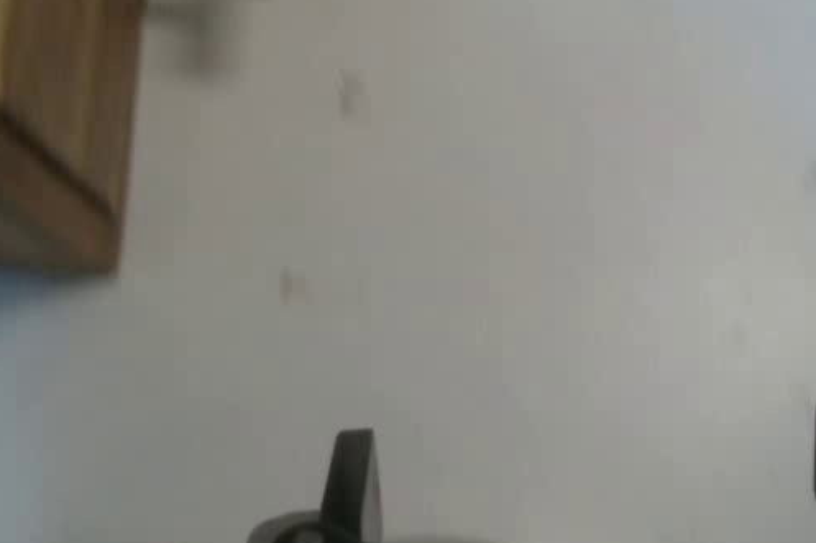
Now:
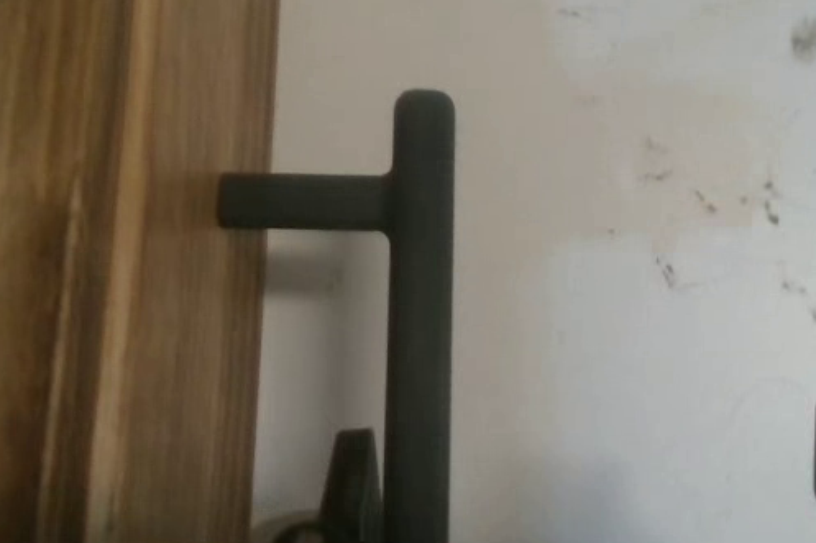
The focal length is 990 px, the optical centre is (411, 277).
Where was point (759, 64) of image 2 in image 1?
out of view
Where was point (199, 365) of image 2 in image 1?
out of view
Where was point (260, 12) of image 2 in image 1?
out of view
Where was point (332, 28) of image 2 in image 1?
out of view
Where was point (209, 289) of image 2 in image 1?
out of view
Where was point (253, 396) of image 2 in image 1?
out of view
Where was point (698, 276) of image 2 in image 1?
out of view
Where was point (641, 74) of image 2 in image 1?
out of view
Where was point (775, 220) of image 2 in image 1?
out of view
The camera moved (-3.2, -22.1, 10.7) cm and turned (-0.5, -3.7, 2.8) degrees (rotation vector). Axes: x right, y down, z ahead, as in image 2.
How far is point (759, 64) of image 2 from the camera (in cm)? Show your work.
In image 1: out of view, so can't triangulate
Estimated depth ≈ 30.6 cm
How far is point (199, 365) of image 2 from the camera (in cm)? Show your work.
In image 1: out of view, so can't triangulate
Estimated depth ≈ 22.4 cm
